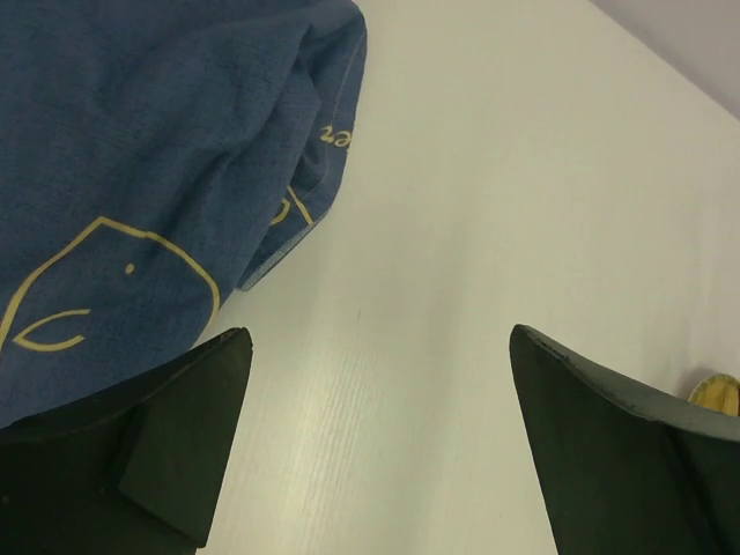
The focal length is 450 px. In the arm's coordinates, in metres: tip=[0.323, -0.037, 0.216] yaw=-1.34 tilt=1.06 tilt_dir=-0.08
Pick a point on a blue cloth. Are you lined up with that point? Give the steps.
Blue cloth: pixel (178, 130)
Where the gripper would land if it went straight down: (251, 332)
Gap right in the picture ~ -0.058 m
Gap up in the picture ~ 0.117 m
Picture right, in the arm's axes = (cos(yaw), sin(yaw)) = (cos(-1.34), sin(-1.34)) = (0.229, -0.973)
Picture up, in the arm's axes = (-sin(yaw), cos(yaw)) = (0.973, 0.229)
Move = gap right * picture right + gap up * picture up = -0.058 * (0.229, -0.973) + 0.117 * (0.973, 0.229) = (0.101, 0.083) m
New position = tip + move = (0.323, -0.037) + (0.101, 0.083) = (0.424, 0.046) m
Distance to move = sqrt(0.101**2 + 0.083**2) = 0.131 m
Lined up (within 0.02 m)? 0.131 >= 0.02, so no
